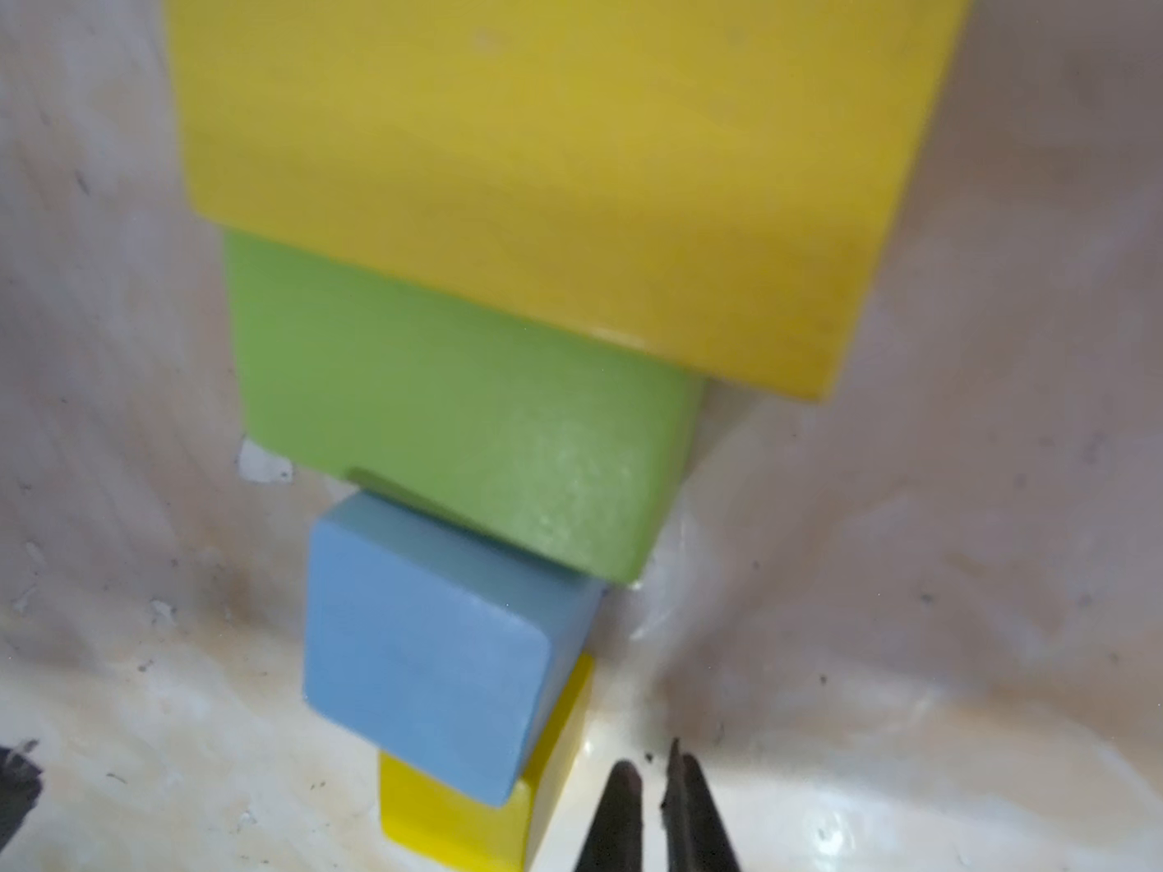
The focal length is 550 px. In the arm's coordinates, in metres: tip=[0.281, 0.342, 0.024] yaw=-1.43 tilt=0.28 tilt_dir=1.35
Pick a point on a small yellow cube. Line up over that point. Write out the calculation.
Small yellow cube: at (463, 837)
Going straight down, the gripper lands at: (666, 753)
Offset right in the image ≈ -0.025 m
Offset up in the image ≈ 0.004 m
Image right, in the arm's axes = (cos(yaw), sin(yaw)) = (cos(-1.43), sin(-1.43)) = (0.140, -0.990)
Image up, in the arm's axes = (-sin(yaw), cos(yaw)) = (0.990, 0.140)
Move = offset right * image right + offset up * image up = -0.025 * (0.140, -0.990) + 0.004 * (0.990, 0.140) = (0.000, 0.025) m
Goal = tip + move = (0.281, 0.342) + (0.000, 0.025) = (0.281, 0.367) m
Length of the move = sqrt(0.000^2 + 0.025^2) = 0.025 m
Lined up to begin with (within 0.02 m)? 0.025 >= 0.02, so no
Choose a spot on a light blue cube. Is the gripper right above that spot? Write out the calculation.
Light blue cube: at (429, 631)
Going straight down, the gripper lands at: (666, 753)
Offset right in the image ≈ -0.020 m
Offset up in the image ≈ 0.043 m
Image right, in the arm's axes = (cos(yaw), sin(yaw)) = (cos(-1.43), sin(-1.43)) = (0.140, -0.990)
Image up, in the arm's axes = (-sin(yaw), cos(yaw)) = (0.990, 0.140)
Move = offset right * image right + offset up * image up = -0.020 * (0.140, -0.990) + 0.043 * (0.990, 0.140) = (0.040, 0.026) m
Goal = tip + move = (0.281, 0.342) + (0.040, 0.026) = (0.321, 0.368) m
Length of the move = sqrt(0.040^2 + 0.026^2) = 0.048 m
Lined up (within 0.02 m)? 0.048 >= 0.02, so no
